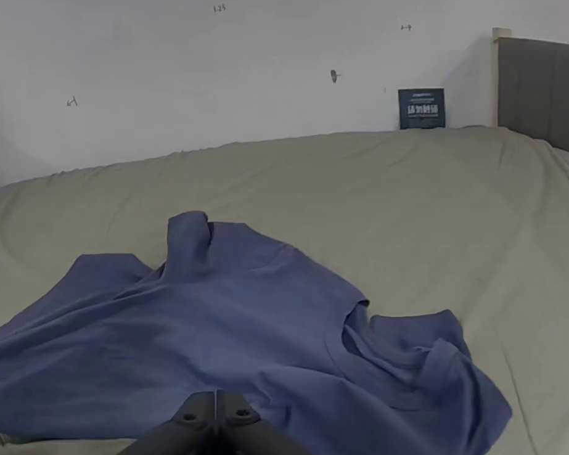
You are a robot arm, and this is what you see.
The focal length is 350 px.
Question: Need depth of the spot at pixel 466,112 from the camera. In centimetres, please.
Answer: That's 116.6 centimetres.

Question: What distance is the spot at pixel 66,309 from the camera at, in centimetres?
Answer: That's 42.3 centimetres.

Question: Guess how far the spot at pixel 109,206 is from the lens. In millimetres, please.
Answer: Close to 766 millimetres.

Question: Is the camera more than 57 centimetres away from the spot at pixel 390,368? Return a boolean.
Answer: False

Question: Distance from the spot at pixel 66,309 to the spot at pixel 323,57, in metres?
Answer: They're about 1.065 metres apart.

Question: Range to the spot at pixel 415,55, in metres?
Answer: 1.086 metres or so.

